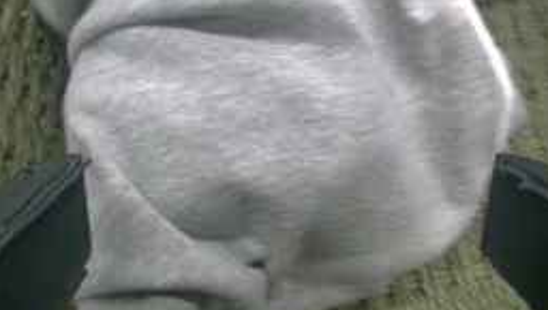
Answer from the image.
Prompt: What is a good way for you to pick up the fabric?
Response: Pinch a raised fold between your fingers and lift it gently.

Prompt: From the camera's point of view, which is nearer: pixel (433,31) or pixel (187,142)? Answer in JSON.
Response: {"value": "pixel (187,142)"}

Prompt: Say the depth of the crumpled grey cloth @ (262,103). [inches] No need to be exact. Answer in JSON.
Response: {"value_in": 4}

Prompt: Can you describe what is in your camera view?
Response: A crumpled light grey piece of fabric lies on a greenish-brown textured surface, with a dark gripper finger on each side.

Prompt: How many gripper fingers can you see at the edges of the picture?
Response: Two

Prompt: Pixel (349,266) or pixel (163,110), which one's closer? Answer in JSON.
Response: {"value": "pixel (163,110)"}

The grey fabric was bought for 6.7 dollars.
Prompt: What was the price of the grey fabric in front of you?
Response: The grey fabric cost 6.7 dollars.

